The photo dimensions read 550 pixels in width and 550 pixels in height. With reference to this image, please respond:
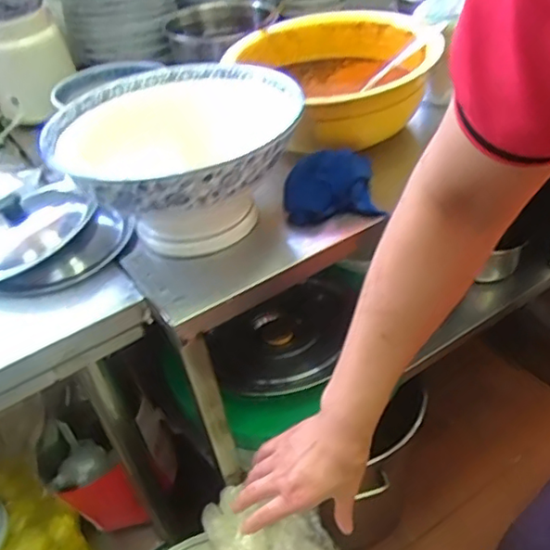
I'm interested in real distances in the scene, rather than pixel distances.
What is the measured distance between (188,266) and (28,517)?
59.9 cm

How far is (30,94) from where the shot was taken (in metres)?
0.975

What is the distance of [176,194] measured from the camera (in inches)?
23.17

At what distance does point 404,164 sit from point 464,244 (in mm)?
433

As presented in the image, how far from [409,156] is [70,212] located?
0.472 metres

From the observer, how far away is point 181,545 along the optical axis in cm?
80.1

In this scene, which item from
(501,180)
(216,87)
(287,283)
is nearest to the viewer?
(501,180)

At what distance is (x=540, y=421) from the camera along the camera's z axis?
1305 millimetres

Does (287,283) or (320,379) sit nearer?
(287,283)

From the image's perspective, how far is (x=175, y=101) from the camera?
2.583 ft

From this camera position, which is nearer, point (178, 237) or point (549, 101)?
point (549, 101)

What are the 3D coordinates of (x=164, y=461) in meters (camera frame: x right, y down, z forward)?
(-0.197, 0.334, 1.010)

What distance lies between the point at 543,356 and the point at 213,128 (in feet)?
3.430

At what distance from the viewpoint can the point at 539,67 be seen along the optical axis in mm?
295

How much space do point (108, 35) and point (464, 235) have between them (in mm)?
790

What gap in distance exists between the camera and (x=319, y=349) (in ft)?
2.946

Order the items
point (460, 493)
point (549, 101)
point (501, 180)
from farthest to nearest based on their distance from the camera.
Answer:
point (460, 493), point (501, 180), point (549, 101)

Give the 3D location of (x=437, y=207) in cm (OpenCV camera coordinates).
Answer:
(11.9, -4.8, 42.9)

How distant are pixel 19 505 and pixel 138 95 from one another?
72.4cm

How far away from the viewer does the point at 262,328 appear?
0.976 m

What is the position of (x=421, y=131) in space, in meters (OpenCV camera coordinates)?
(0.231, -0.222, 0.936)

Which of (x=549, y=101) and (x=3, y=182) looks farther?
(x=3, y=182)

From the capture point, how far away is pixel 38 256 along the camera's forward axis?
693 mm
